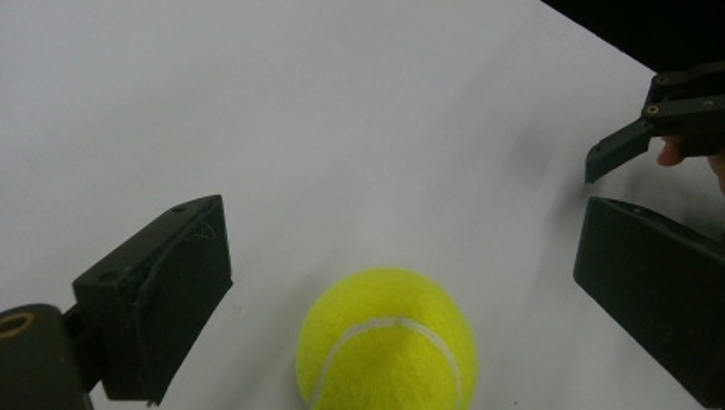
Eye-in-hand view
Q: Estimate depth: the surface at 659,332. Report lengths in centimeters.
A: 7.2 cm.
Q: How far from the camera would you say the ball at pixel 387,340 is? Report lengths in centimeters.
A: 11.3 cm.
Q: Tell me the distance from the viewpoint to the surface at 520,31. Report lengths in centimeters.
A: 32.9 cm.
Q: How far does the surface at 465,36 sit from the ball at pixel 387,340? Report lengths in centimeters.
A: 27.5 cm.
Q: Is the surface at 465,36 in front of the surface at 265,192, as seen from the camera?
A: Nope.
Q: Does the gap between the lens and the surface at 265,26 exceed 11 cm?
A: Yep.
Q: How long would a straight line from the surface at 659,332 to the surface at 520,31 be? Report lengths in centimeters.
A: 32.4 cm.
